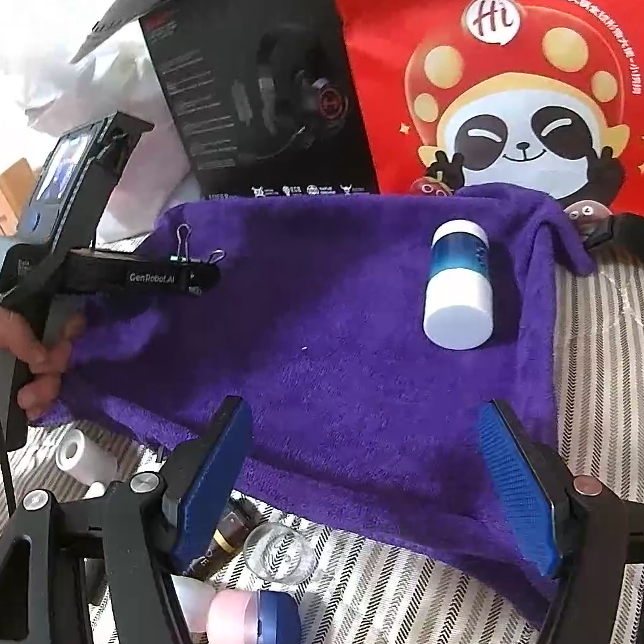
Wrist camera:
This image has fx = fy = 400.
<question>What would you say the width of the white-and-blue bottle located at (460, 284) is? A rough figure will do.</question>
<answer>About 3cm.</answer>
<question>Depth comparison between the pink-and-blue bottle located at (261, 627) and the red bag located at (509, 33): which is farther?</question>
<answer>The red bag.</answer>
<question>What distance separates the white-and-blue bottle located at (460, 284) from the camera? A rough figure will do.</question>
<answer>About 20cm.</answer>
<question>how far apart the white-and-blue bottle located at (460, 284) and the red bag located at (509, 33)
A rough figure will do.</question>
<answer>About 16cm.</answer>
